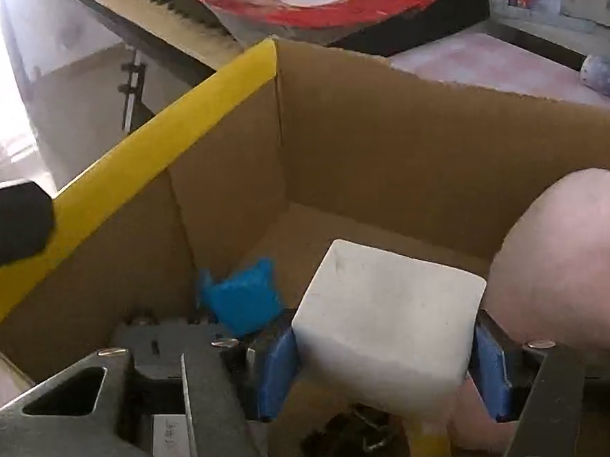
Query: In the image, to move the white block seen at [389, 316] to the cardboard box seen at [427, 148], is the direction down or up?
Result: Up
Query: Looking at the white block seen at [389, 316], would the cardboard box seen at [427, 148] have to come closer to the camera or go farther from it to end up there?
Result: Closer
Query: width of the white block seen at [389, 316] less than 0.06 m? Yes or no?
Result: Yes
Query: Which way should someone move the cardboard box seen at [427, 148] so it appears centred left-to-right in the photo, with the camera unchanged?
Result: Left
